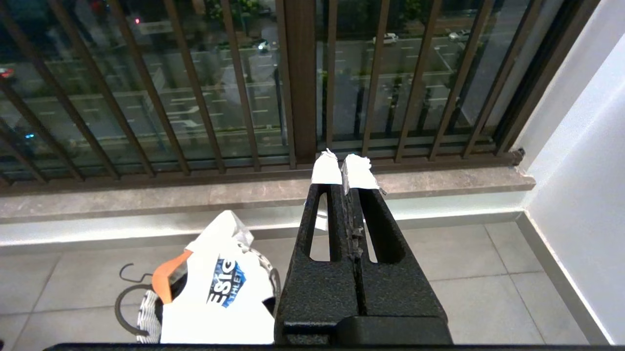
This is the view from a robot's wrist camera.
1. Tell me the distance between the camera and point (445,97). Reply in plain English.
Maybe 1004 mm.
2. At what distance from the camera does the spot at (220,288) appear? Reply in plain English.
Roughly 859 mm from the viewpoint.
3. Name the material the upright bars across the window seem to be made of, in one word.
Metal
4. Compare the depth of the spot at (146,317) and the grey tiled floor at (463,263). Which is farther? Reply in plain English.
That would be the grey tiled floor.
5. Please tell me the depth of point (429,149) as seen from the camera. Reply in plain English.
About 1135 mm from the camera.
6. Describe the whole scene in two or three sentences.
A black gripper with white-wrapped tips reaches out over a tiled floor toward a barred window with a stone sill. A pile of items, including a white printed piece with blue lettering and something orange, sits on the floor to the left of the gripper. Through the window, a road with vehicles and some greenery can be seen below.
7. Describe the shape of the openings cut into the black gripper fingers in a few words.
Long, narrow and tapered
